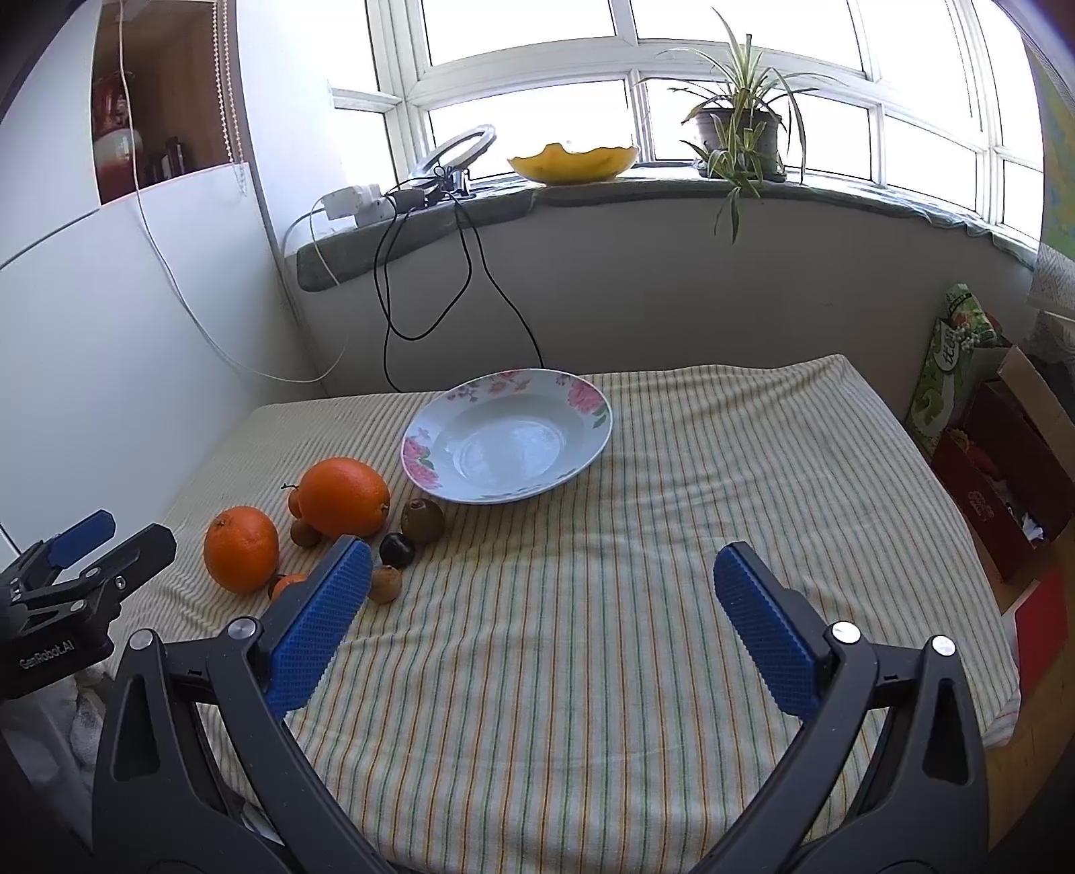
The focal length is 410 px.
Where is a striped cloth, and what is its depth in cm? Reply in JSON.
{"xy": [605, 639], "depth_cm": 20.8}
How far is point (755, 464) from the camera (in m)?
0.298
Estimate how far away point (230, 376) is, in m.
0.495
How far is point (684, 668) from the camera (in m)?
0.184
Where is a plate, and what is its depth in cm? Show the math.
Location: (508, 448)
Endpoints: (403, 470), (609, 404)
Size in pixels = sqrt((609 - 403)**2 + (470 - 404)**2) = 216 px
Actual size ~ 17.6 cm
Distance = focal length * actual size / size in pixels = 410 * 17.6 / 216 = 33.4 cm
